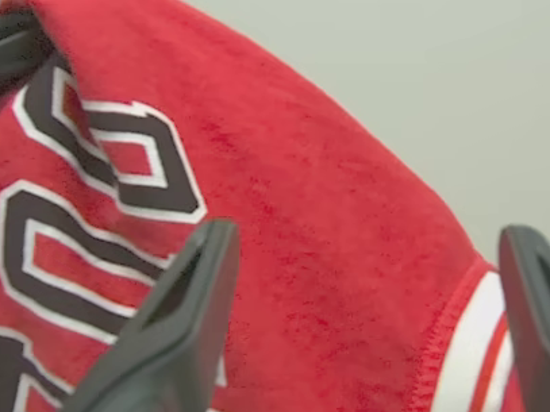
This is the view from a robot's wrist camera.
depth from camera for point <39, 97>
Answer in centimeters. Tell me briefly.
Point <39, 97> sits about 15.2 centimetres away.

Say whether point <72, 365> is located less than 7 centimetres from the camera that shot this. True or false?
false

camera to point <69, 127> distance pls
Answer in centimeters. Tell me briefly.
Somewhere near 15.1 centimetres.

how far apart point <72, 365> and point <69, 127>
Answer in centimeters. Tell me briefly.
Estimated: 5.1 centimetres.

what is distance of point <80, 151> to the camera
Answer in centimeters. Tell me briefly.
Estimated at 15.0 centimetres.

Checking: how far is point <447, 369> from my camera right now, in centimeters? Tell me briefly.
Point <447, 369> sits about 14.6 centimetres away.

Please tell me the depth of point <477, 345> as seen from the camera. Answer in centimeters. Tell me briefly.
Close to 14.9 centimetres.

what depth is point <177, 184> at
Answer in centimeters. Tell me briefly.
It's about 14.8 centimetres away.

